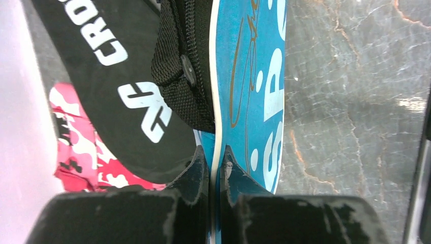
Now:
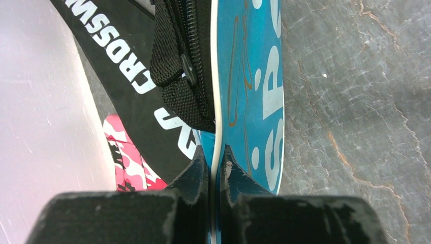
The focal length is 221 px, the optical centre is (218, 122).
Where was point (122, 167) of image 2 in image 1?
[69, 143]
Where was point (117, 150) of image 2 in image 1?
[65, 124]
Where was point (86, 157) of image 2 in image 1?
[20, 128]
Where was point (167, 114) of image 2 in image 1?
[134, 92]
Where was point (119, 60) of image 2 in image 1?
[82, 22]
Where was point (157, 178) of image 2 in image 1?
[111, 158]
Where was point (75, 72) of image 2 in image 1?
[14, 24]
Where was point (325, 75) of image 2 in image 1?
[296, 79]
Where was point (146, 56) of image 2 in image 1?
[117, 25]
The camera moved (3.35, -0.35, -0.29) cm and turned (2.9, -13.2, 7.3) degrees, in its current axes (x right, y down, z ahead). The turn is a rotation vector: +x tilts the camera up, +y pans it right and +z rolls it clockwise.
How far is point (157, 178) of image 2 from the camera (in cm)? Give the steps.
Same point in image 1: (111, 158)
Lens distortion: small
With the camera's turn undone = (111, 158) rotated by (-2.9, 13.2, -7.3) degrees = (173, 176)
Shift in x = 173 - 157 = 16 px
Pixels from centre = 173 - 218 = -45 px
Depth = (focal length · move right - pixels from centre · move ahead) / shift = (221 · 3.35 - (-45) · (-0.29)) / 16 = (740.35 - 13.05) / 16 = 727.3 / 16 = 45.5 cm
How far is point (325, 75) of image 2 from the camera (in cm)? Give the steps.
Same point in image 1: (296, 79)
Lens distortion: small
With the camera's turn undone = (296, 79) rotated by (-2.9, 13.2, -7.3) degrees = (352, 72)
Shift in x = 352 - 325 = 27 px
Pixels from centre = 352 - 218 = 134 px
Depth = (focal length · move right - pixels from centre · move ahead) / shift = (221 · 3.35 - 134 · (-0.29)) / 27 = (740.35 - (-38.86)) / 27 = 779.21 / 27 = 28.9 cm
